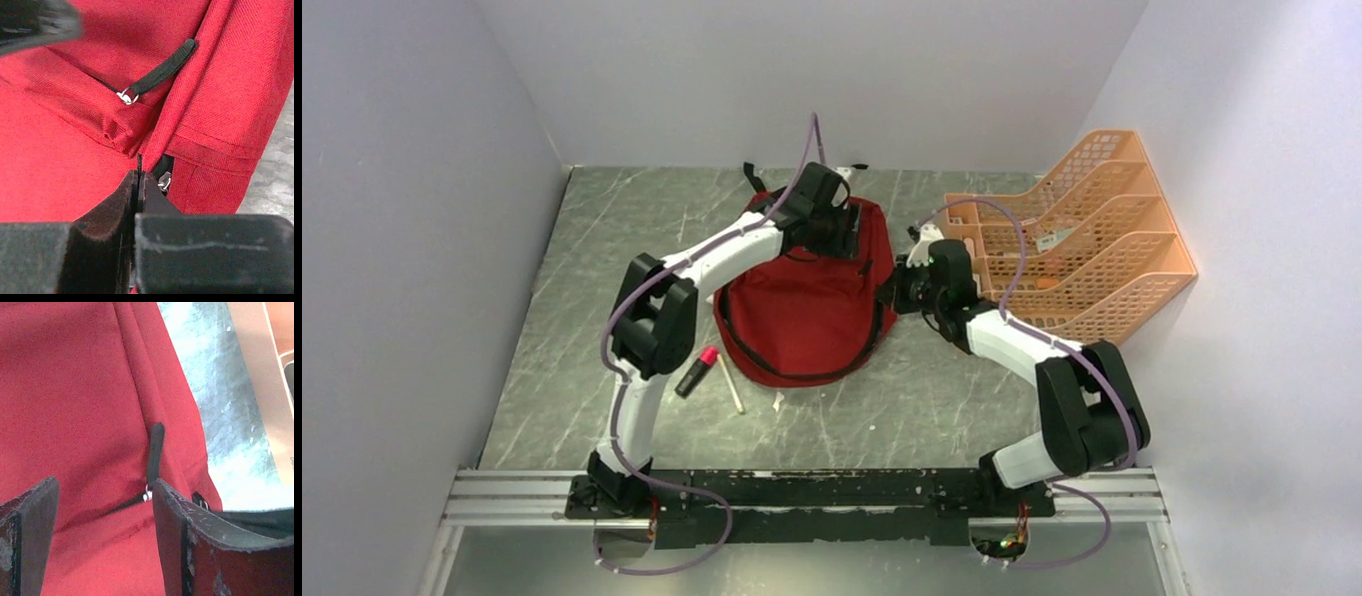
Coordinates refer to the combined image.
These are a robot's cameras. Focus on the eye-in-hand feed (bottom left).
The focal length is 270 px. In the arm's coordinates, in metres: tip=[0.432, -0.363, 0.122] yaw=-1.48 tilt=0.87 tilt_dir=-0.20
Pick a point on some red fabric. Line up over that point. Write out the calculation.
Red fabric: pixel (10, 393)
Where the gripper would land: (90, 472)
Gap right in the picture ≈ -0.052 m
Gap up in the picture ≈ 0.051 m
Picture right, in the arm's axes = (cos(yaw), sin(yaw)) = (cos(-1.48), sin(-1.48)) = (0.091, -0.996)
Picture up, in the arm's axes = (-sin(yaw), cos(yaw)) = (0.996, 0.091)
Move = gap right × picture right + gap up × picture up = -0.052 × (0.091, -0.996) + 0.051 × (0.996, 0.091) = (0.046, 0.056) m
New position = tip + move = (0.432, -0.363) + (0.046, 0.056) = (0.478, -0.307) m
Length of the move = √(0.046² + 0.056²) = 0.072 m
Lined up to begin with (within 0.02 m)? 0.072 ≥ 0.02, so no
